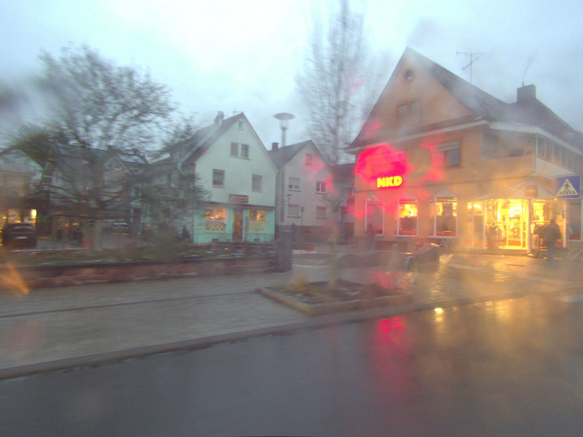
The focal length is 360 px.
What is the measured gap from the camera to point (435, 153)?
86.8ft

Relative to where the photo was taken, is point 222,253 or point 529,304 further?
point 529,304

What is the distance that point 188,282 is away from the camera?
8.62 m

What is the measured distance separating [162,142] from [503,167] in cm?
1795

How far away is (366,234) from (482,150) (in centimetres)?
809

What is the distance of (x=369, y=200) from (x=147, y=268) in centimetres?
1938

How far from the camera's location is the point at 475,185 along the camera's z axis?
20.9 m

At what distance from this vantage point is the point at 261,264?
34.6ft

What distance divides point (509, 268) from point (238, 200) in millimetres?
22546

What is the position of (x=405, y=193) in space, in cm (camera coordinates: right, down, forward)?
(751, -159, 2395)

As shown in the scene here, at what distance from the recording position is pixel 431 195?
2324 centimetres

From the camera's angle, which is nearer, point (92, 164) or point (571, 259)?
point (92, 164)

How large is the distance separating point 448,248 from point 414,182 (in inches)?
184

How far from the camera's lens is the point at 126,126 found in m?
9.53

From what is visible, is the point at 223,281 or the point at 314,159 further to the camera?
the point at 223,281

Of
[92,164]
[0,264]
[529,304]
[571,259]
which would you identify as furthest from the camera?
[529,304]

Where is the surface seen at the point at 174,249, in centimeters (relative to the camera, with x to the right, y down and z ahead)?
(-313, 79, 947)

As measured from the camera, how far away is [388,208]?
995 inches

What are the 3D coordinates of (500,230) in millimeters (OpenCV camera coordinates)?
(11236, 613, 19761)

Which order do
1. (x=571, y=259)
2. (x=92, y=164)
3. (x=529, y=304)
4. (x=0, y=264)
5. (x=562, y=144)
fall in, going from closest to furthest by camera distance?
(x=0, y=264)
(x=92, y=164)
(x=571, y=259)
(x=529, y=304)
(x=562, y=144)

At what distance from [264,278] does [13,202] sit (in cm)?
3305

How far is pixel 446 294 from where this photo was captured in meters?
8.02

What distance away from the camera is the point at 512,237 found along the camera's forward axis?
21.3 metres
